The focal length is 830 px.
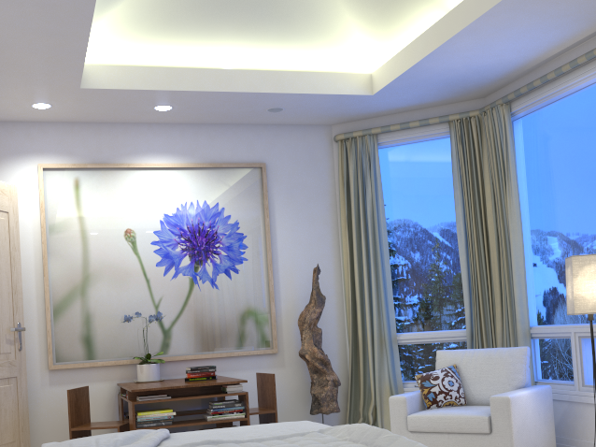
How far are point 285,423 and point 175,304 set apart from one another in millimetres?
2733

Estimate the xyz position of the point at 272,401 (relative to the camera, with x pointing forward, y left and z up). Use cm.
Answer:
(563, 18, -123)

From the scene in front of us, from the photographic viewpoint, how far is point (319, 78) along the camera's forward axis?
19.0 feet

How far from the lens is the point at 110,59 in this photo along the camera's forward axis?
5.46 meters

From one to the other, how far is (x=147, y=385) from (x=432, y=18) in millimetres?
2938

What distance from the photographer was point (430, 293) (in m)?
6.28

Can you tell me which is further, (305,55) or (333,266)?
(333,266)

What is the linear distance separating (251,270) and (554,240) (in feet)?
7.25

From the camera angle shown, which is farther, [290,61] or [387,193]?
[387,193]

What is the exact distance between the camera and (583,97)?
521 cm

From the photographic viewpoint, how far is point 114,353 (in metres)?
5.89

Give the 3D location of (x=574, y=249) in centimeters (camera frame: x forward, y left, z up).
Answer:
(529, -176, -17)

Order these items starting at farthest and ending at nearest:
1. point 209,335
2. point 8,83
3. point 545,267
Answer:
point 209,335 > point 545,267 > point 8,83

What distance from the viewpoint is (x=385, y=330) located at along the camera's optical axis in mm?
6241

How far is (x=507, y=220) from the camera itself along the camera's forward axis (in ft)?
19.0

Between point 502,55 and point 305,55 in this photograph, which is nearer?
point 502,55

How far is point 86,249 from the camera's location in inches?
234

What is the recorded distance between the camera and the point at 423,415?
16.2 ft

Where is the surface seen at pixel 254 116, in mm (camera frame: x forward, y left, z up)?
(6235, 324, 789)

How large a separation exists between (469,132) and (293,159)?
4.44 ft

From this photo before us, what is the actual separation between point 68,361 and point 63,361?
0.10 ft

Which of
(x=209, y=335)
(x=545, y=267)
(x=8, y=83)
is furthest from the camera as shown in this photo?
(x=209, y=335)

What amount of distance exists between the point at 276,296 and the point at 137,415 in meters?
1.67
